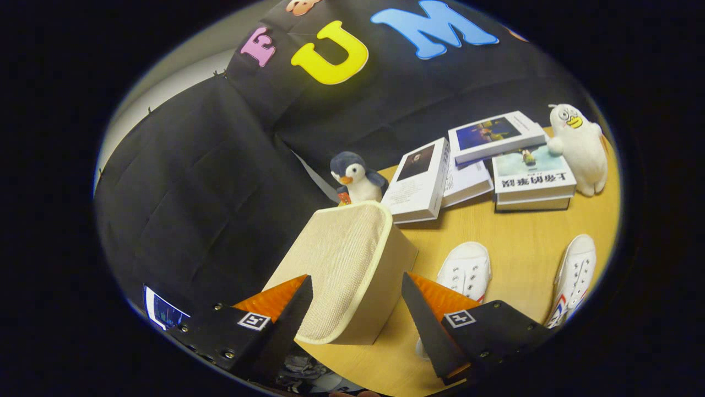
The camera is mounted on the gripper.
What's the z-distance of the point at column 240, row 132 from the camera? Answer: 89.3 cm
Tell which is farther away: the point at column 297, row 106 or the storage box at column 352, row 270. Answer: The point at column 297, row 106
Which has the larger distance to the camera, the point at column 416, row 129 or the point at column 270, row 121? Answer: The point at column 270, row 121
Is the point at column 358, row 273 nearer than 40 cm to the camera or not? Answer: Yes
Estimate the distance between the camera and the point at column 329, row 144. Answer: 91.8 cm
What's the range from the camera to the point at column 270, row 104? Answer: 82.3 cm
